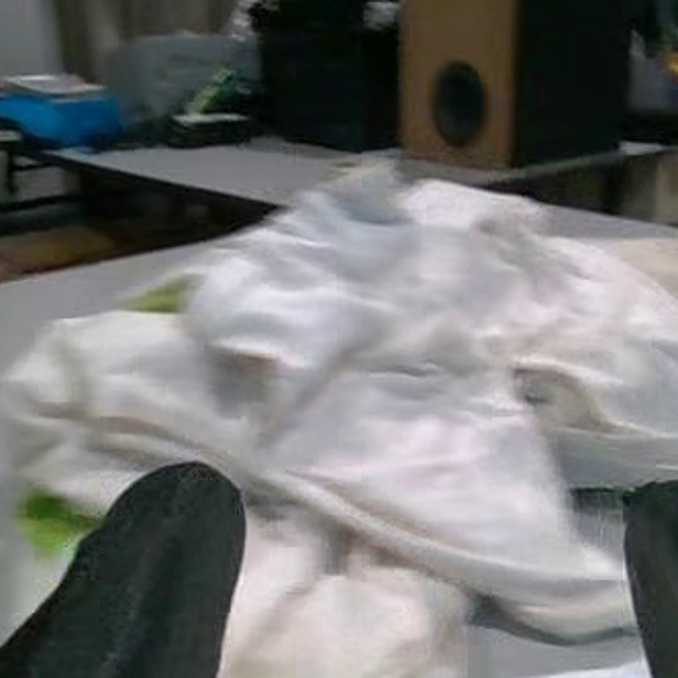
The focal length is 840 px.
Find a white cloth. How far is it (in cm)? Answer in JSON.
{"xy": [405, 366], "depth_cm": 36.5}
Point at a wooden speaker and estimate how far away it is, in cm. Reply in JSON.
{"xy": [513, 41], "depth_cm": 103.6}
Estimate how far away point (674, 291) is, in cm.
46.1
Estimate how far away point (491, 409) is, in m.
0.362
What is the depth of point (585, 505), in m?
0.354
